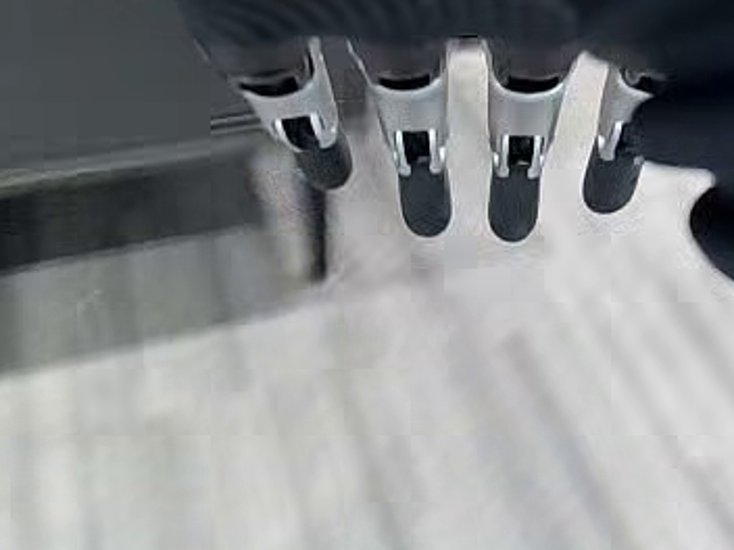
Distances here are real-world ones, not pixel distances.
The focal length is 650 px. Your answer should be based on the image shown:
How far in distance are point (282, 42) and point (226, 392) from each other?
26.99 inches

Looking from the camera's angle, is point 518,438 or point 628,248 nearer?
point 518,438

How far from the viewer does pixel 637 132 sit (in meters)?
0.07

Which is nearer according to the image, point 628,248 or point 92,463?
point 92,463

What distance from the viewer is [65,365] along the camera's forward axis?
2.512 ft

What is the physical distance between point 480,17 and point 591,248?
0.84m

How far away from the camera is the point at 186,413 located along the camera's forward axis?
731 mm

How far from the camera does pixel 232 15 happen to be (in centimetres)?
8.5

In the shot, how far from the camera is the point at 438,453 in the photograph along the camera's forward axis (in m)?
0.70

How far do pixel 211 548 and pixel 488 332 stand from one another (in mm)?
375

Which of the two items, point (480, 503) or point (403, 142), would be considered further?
point (480, 503)

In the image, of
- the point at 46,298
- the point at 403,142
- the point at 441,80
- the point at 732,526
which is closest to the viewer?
the point at 441,80

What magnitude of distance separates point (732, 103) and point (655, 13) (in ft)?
0.04

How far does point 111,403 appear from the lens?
740 mm

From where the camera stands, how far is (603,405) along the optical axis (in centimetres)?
72.9

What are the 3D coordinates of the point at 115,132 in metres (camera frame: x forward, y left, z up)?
(0.606, 0.204, 0.118)

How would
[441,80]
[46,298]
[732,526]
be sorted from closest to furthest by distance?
[441,80] → [732,526] → [46,298]

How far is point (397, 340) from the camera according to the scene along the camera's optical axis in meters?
0.78

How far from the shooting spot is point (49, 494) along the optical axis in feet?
2.25

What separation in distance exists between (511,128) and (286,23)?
0.07 meters

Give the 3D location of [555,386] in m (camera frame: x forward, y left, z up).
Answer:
(0.744, -0.223, -0.133)

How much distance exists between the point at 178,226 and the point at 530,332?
1.491 ft

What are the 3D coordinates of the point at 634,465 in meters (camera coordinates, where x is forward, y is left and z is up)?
(0.685, -0.299, -0.215)
